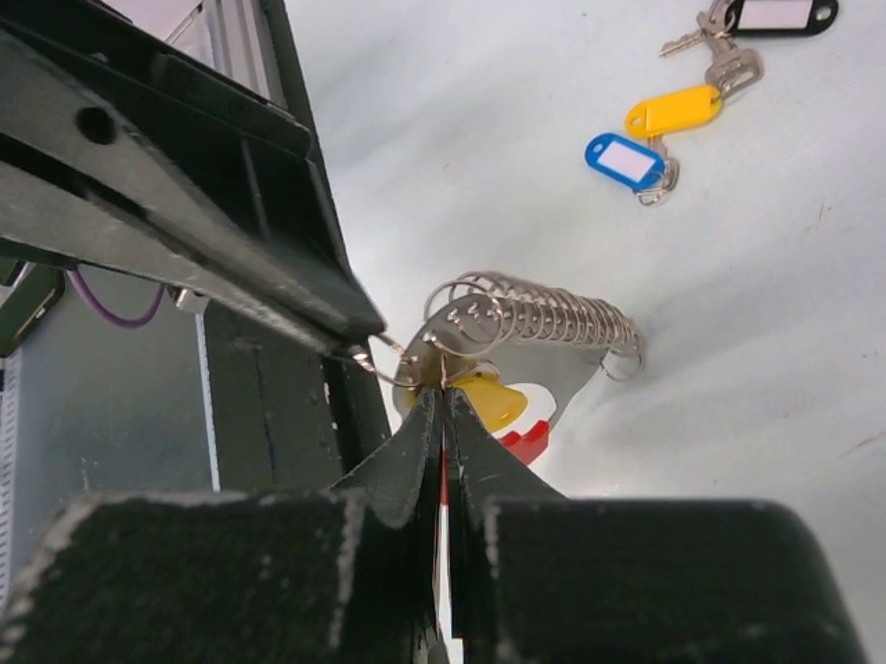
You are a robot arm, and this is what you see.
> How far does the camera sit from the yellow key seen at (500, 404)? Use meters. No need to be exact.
0.17
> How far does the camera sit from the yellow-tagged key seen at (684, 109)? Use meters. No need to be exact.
0.28
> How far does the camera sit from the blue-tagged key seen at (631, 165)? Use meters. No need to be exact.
0.29
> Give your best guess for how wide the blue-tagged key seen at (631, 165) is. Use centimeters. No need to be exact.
2
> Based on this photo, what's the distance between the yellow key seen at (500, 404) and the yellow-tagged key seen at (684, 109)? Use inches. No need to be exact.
8
